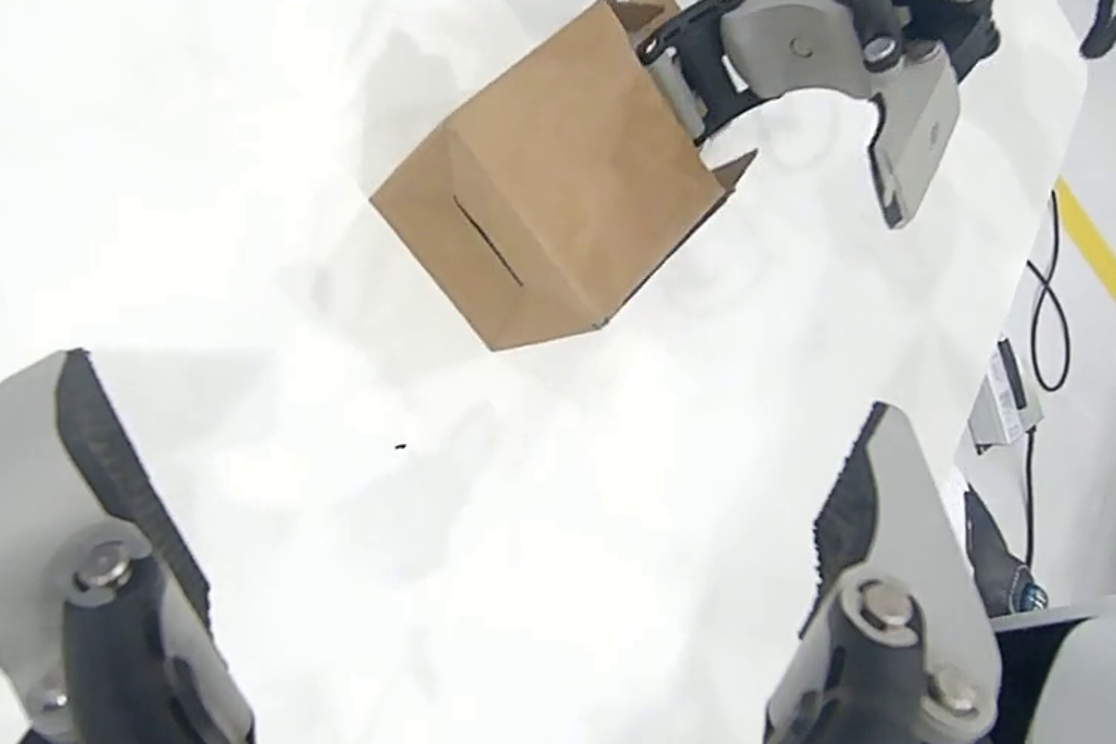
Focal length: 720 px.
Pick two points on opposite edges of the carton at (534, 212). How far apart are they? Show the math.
Actual size ~ 11.1 cm
Edge pixels: (439, 289), (669, 104)
Size in pixels = sqrt((669 - 439)**2 + (289 - 104)**2) = 295 px
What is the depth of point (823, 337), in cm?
40.1
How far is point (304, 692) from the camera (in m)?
0.26
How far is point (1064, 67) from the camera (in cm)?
55.5
